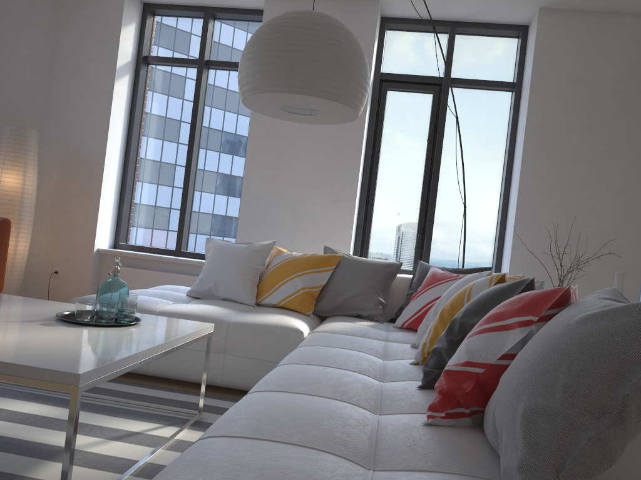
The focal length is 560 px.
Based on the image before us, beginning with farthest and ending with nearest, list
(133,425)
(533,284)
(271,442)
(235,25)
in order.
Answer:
(235,25) > (133,425) > (533,284) > (271,442)

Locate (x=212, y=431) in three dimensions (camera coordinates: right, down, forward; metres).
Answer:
(-0.25, 0.44, 1.27)

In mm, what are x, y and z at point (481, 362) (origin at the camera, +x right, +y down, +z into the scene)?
(415, 318, 1434)

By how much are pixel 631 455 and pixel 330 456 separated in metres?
0.61

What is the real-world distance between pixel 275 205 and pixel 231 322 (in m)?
1.98

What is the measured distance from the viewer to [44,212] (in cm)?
508

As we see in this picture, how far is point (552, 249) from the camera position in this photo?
4469 mm

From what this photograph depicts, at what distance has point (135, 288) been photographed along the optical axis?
4.98m

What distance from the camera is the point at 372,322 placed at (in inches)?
133

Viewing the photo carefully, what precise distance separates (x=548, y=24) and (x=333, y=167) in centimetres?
209

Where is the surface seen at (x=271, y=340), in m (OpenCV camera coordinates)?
(-0.25, 0.52, 2.89)

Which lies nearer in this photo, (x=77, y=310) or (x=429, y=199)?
(x=77, y=310)

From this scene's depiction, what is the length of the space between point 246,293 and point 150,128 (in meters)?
2.70

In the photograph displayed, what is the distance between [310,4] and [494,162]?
214cm

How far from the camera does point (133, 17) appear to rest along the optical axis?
5207mm

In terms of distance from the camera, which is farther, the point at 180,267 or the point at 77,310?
the point at 180,267

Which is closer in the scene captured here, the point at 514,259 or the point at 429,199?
the point at 514,259

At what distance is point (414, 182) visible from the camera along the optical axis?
200 inches

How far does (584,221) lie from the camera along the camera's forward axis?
4440 mm

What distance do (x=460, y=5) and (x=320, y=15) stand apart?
2767mm

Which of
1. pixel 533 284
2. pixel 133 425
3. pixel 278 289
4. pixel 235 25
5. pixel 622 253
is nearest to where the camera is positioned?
pixel 533 284

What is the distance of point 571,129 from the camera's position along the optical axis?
4.47m

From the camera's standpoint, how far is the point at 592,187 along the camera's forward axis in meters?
4.44
